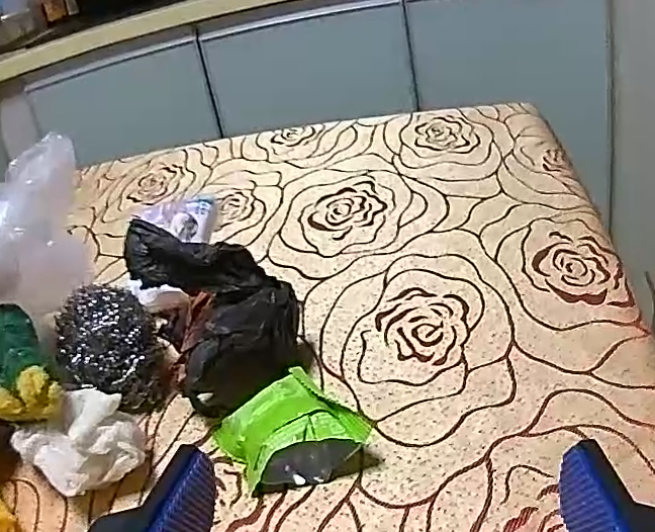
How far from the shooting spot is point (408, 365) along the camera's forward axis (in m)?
0.286

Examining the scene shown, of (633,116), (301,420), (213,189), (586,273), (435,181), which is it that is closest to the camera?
(301,420)

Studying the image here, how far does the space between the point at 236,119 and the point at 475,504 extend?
38.81 inches

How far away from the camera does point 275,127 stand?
1.113m

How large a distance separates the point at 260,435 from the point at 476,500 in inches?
3.43

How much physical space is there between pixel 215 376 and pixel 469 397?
0.359ft

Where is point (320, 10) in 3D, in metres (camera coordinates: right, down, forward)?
(-0.018, -0.437, 1.007)

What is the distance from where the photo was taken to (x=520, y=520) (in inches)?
7.96

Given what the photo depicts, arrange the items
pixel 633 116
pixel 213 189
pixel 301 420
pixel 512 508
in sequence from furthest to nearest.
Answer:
pixel 633 116, pixel 213 189, pixel 301 420, pixel 512 508

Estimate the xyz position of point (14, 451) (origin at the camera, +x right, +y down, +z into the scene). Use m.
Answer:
(-0.165, 0.093, 0.286)

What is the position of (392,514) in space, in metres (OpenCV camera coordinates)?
(0.023, 0.092, 0.218)

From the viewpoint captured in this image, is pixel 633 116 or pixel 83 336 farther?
pixel 633 116

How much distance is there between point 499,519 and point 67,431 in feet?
0.575

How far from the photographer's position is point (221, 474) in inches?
9.90

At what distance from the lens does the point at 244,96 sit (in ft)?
3.554

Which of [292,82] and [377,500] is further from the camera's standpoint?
[292,82]

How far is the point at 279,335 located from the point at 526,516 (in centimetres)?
13.0

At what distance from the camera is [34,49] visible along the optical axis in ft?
3.419

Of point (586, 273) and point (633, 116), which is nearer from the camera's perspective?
point (586, 273)

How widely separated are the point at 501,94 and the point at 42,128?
873mm

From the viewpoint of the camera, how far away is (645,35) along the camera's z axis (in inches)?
34.79

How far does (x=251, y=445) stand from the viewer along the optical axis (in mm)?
240

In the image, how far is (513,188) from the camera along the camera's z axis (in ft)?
1.356
